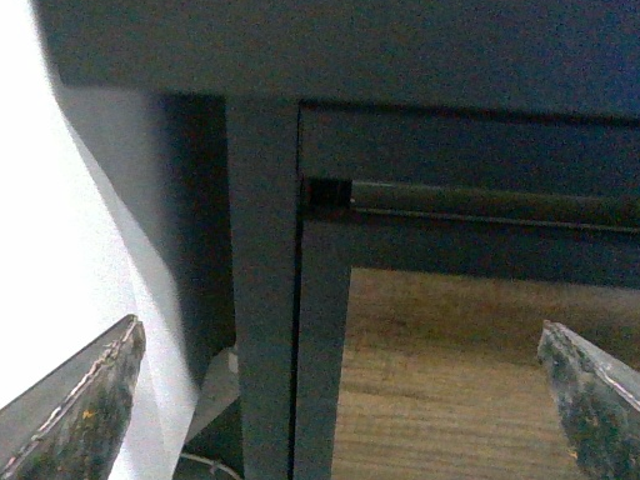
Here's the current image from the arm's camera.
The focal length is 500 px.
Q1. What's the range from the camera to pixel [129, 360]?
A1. Depth: 91 mm.

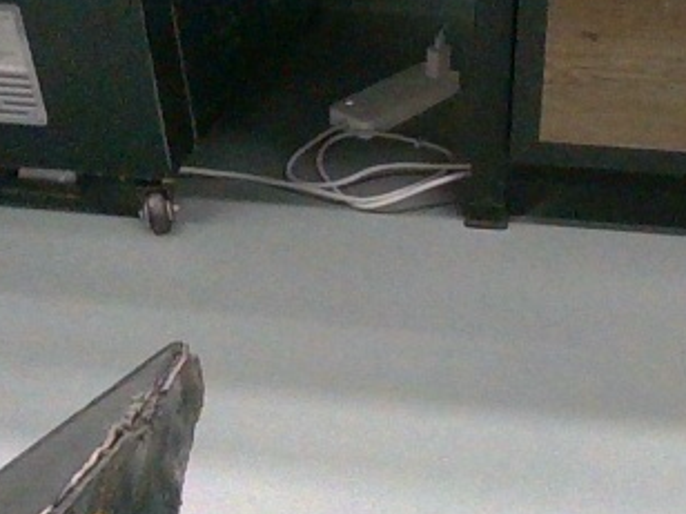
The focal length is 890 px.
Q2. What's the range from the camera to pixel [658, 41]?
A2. Depth: 841 mm.

